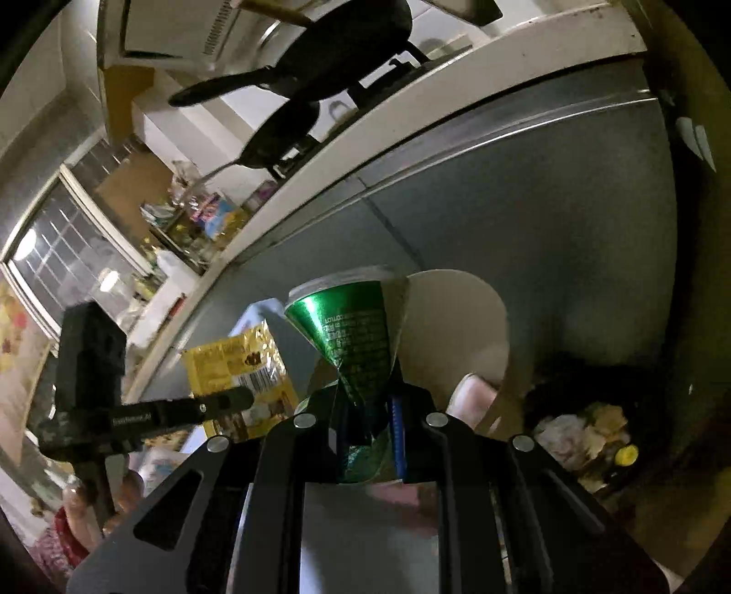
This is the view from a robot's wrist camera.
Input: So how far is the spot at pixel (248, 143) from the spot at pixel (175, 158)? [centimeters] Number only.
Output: 88.2
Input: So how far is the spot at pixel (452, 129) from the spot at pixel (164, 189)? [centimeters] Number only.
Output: 144.3
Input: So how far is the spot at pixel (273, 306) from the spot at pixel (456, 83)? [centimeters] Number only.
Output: 44.7
